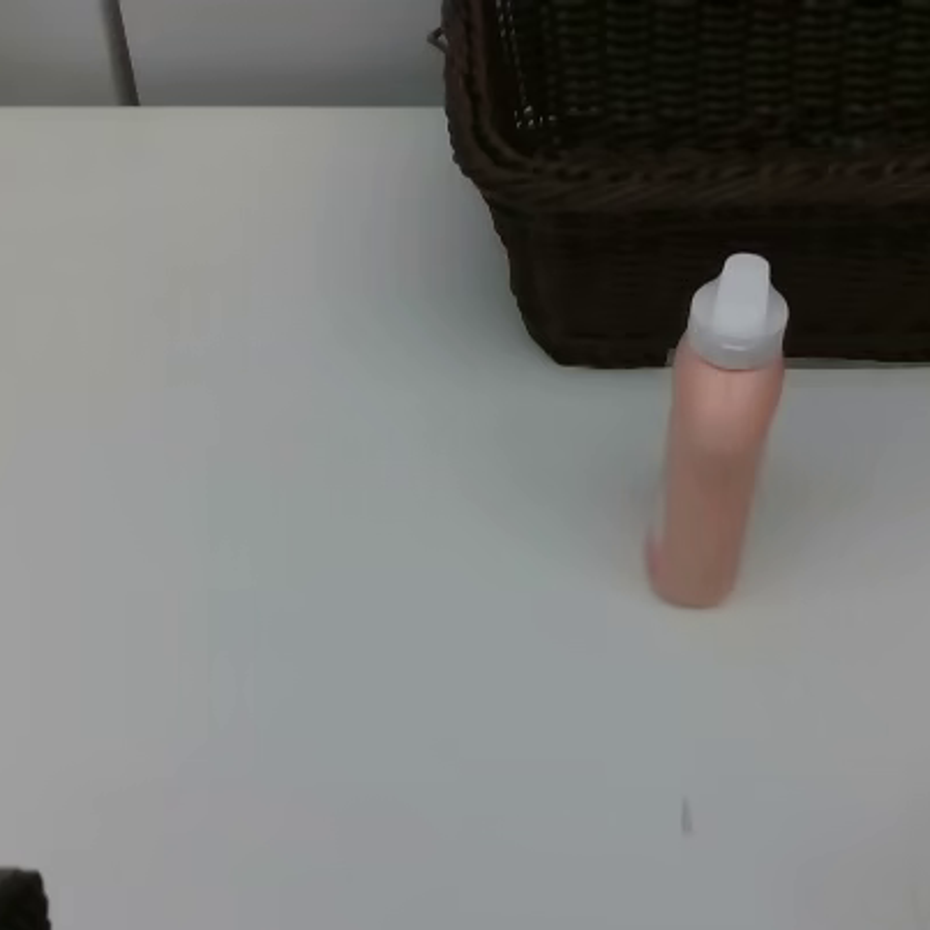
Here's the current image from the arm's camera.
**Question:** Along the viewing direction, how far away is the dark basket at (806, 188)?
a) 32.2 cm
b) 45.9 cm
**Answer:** b

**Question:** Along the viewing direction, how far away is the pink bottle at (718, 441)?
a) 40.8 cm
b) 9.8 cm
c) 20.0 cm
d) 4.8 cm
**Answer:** a

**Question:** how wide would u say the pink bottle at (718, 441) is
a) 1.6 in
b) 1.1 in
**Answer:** b

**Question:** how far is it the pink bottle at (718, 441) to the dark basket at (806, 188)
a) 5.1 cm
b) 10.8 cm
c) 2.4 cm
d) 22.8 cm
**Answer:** b

